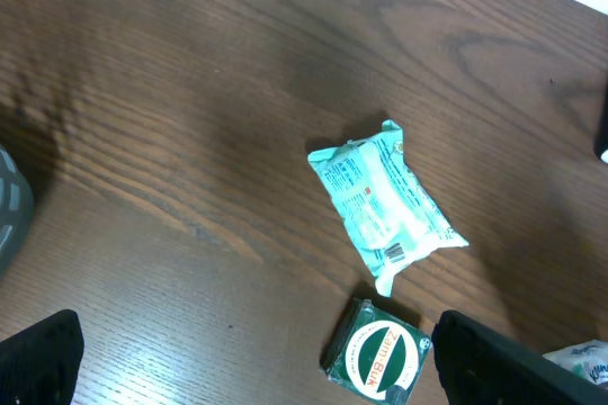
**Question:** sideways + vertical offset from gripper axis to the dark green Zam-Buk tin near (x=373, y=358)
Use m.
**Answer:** Right: 0.087m, then down: 0.148m

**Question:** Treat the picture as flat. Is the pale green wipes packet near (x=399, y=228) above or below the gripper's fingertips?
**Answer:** Above

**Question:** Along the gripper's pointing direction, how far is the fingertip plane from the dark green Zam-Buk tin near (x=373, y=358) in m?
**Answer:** Around 0.119m

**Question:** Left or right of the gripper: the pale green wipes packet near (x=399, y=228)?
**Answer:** Right

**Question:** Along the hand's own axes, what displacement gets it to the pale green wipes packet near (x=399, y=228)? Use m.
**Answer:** Right: 0.107m, then down: 0.065m, then forward: 0.165m

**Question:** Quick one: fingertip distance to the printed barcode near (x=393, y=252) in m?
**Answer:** Around 0.206m

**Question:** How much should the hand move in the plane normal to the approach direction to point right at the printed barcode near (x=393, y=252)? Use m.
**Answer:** Right: 0.104m, then down: 0.081m

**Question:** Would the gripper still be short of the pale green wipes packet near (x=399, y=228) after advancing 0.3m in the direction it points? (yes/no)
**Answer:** No

